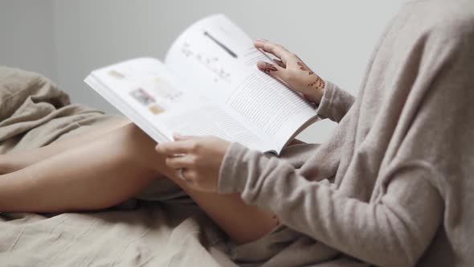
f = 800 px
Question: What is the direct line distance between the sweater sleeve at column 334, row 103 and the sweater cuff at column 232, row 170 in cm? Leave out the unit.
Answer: 41

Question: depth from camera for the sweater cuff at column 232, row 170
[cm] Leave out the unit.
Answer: 133

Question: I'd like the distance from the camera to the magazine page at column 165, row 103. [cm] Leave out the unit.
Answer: 146

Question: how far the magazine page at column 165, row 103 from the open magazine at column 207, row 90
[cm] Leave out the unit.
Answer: 15

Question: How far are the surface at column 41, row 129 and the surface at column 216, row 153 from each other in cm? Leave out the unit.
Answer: 79

